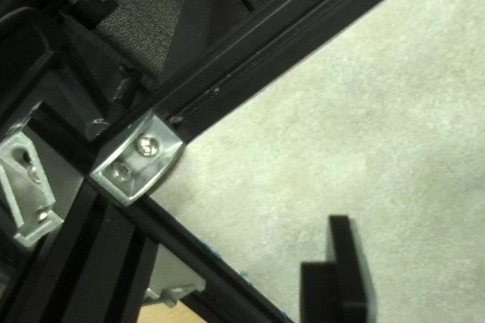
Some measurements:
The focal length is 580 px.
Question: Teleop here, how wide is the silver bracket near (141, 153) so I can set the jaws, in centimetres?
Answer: 2.3 centimetres

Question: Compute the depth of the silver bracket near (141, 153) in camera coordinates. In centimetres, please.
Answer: 22.6 centimetres

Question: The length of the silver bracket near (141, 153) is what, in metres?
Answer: 0.034 metres

